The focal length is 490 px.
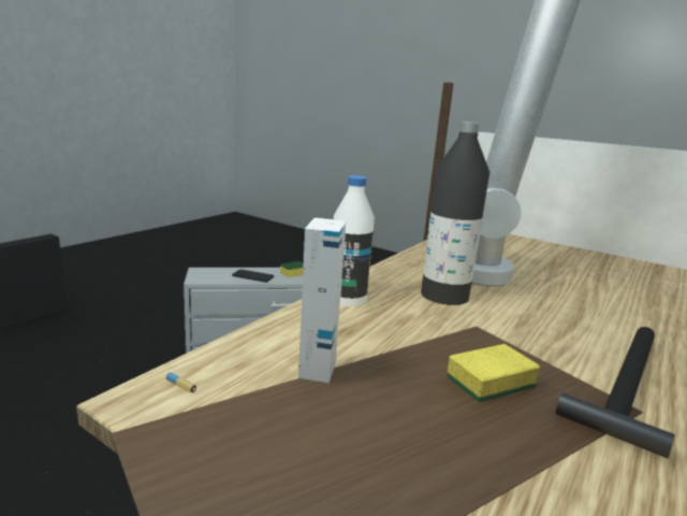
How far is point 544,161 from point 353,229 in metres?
0.743

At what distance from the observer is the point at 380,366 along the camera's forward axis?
0.665 m

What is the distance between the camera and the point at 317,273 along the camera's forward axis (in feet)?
1.878

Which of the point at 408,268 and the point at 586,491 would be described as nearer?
the point at 586,491

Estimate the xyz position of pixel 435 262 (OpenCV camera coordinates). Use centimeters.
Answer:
(16.0, 0.9, 87.5)

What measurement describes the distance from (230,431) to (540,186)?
1.099 m

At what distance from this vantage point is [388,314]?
829 mm

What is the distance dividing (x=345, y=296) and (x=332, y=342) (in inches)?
9.61

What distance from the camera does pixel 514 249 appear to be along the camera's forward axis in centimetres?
125.2

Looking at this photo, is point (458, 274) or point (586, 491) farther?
point (458, 274)

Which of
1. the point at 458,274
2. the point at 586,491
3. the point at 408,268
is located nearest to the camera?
the point at 586,491

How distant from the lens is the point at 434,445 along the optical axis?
0.521 meters

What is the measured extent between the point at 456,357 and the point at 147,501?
392mm

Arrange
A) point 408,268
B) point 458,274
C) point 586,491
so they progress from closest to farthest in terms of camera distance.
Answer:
point 586,491 < point 458,274 < point 408,268

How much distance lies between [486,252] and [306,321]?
524 millimetres

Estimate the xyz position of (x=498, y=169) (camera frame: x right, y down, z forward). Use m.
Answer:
(0.291, -0.166, 0.946)

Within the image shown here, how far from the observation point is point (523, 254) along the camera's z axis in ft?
4.008

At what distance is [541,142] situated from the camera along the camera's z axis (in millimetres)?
1303

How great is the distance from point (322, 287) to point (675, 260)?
102.2 cm

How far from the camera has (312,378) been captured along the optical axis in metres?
0.616

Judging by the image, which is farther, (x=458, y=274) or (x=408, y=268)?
(x=408, y=268)

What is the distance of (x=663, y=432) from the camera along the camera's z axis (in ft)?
1.746

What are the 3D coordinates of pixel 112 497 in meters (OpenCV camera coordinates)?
(-0.737, 0.762, 1.537)
